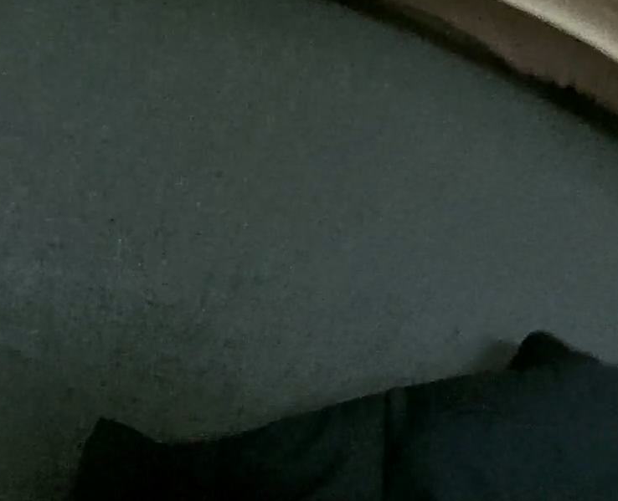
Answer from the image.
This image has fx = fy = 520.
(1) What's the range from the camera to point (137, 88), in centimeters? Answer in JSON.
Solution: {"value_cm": 21.7}
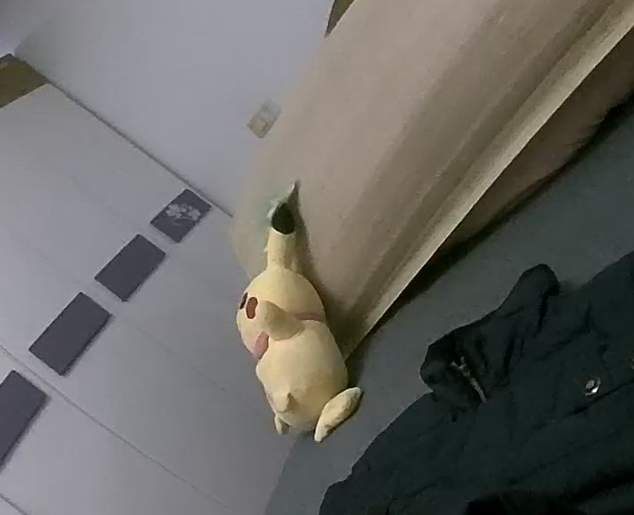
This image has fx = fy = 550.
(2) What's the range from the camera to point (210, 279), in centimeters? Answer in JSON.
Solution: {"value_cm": 226.6}
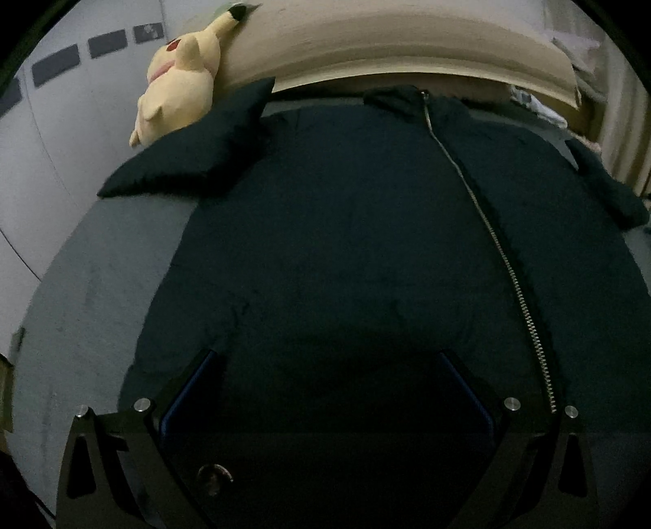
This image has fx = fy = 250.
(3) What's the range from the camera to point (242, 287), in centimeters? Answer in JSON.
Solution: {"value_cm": 13.6}
